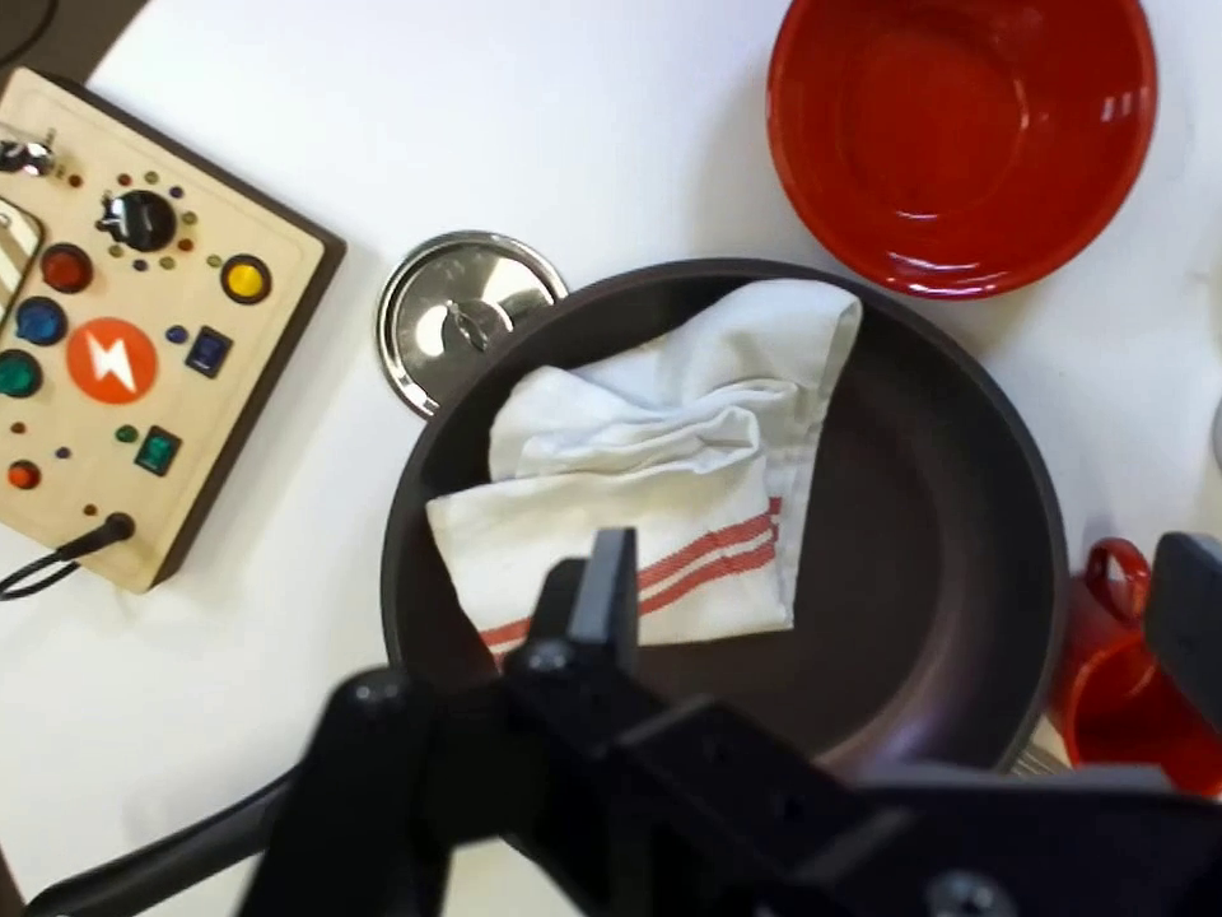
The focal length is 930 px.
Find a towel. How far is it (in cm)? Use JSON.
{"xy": [663, 432], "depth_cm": 39.8}
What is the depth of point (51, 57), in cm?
118.1
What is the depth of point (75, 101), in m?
0.41
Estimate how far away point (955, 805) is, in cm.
9.2
